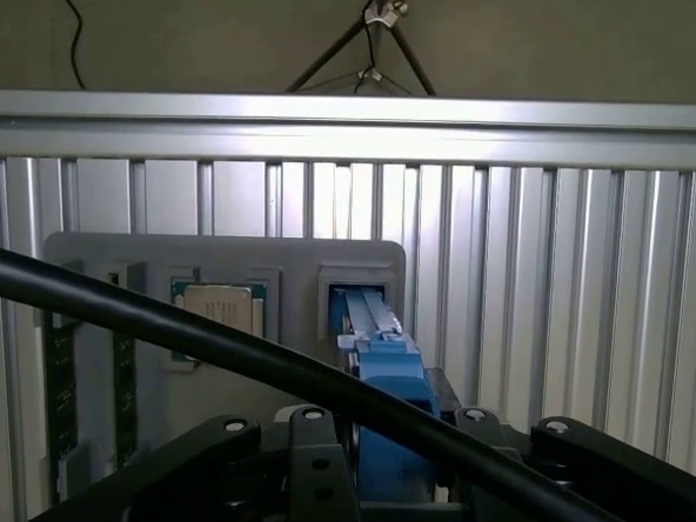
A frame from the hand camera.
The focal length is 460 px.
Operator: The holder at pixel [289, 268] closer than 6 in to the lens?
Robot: no
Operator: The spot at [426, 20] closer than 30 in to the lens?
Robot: no
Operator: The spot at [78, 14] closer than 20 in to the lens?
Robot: no
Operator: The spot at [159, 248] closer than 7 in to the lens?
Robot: no
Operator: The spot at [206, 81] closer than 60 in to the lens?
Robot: yes
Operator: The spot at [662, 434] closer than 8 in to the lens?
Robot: no
